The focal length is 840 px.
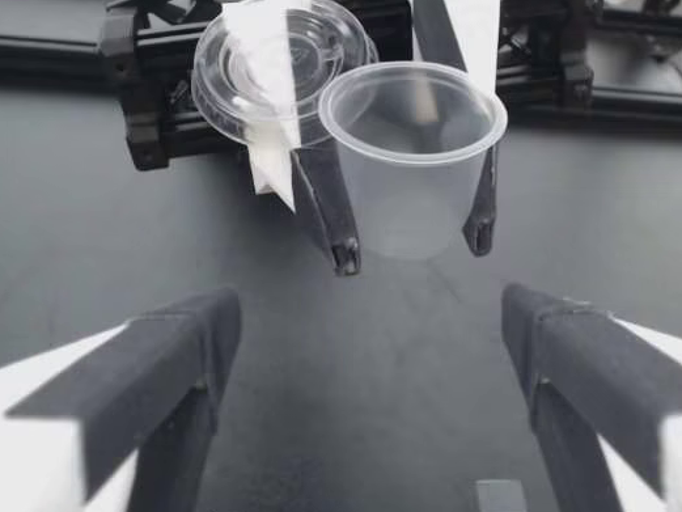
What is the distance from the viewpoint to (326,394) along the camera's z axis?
363 millimetres

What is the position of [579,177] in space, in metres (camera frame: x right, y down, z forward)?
(0.149, -0.049, 0.515)

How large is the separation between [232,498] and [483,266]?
0.188 meters

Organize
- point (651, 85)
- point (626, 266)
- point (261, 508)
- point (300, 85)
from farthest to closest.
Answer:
point (651, 85)
point (626, 266)
point (261, 508)
point (300, 85)

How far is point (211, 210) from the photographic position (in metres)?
0.460

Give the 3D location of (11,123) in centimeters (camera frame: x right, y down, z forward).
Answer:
(-19.7, -7.9, 51.1)

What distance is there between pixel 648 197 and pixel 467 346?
188 millimetres

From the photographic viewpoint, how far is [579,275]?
0.439m

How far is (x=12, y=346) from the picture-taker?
0.373 m

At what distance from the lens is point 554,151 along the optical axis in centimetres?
53.8

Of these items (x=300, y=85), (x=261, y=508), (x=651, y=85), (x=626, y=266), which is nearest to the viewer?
(x=300, y=85)

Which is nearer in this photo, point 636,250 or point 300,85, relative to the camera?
point 300,85

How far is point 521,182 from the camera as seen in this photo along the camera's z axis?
50.6 centimetres

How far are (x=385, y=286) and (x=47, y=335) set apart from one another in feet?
0.524

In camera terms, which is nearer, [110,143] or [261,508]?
[261,508]

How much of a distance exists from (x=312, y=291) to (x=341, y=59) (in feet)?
0.691

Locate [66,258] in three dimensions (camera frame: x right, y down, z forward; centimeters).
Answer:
(-13.5, 0.1, 42.0)

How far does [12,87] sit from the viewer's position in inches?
21.44

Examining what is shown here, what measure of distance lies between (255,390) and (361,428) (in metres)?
0.049

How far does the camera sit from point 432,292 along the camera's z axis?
420 millimetres

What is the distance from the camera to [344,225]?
208 millimetres

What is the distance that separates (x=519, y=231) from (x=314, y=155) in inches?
10.85

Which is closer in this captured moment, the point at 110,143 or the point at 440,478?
the point at 440,478
